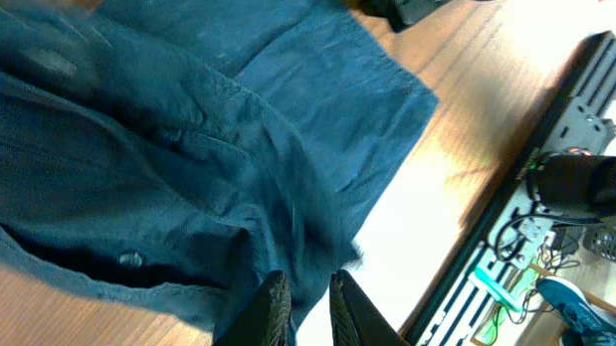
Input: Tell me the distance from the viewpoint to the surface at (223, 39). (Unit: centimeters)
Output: About 27.6 cm from the camera.
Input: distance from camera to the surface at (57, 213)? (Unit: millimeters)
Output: I'd estimate 238 mm.
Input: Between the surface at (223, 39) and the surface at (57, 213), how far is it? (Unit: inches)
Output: About 7.4 in apart.
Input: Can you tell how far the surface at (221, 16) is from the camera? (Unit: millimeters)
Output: Looks like 275 mm.
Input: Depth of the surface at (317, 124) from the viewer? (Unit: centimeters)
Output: Depth: 30.3 cm.
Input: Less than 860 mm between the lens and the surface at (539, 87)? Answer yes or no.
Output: Yes.
